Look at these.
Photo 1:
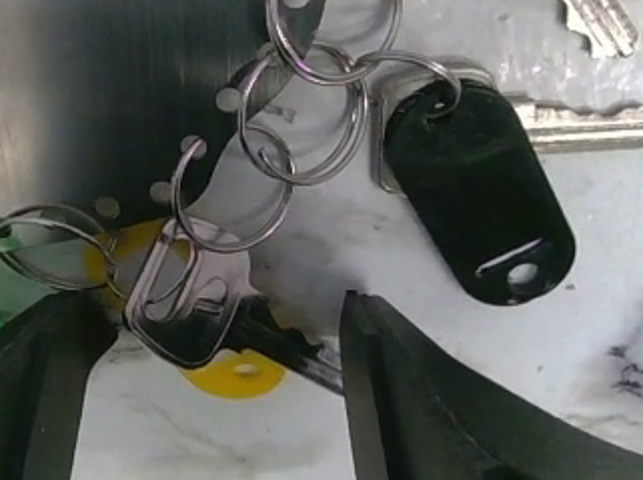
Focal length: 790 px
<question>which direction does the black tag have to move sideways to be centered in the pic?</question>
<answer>Left.</answer>
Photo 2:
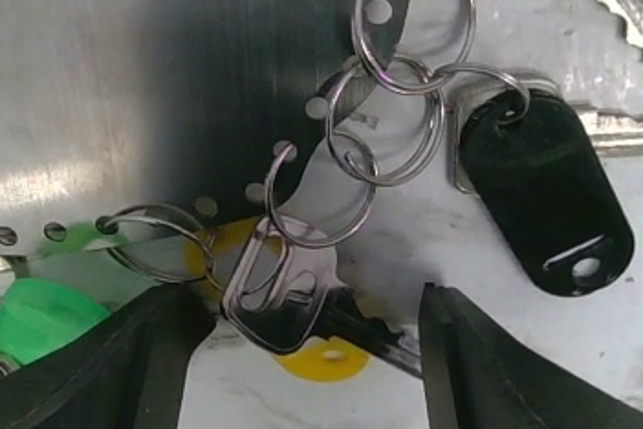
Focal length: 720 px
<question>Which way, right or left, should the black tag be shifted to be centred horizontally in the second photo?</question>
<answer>Left.</answer>
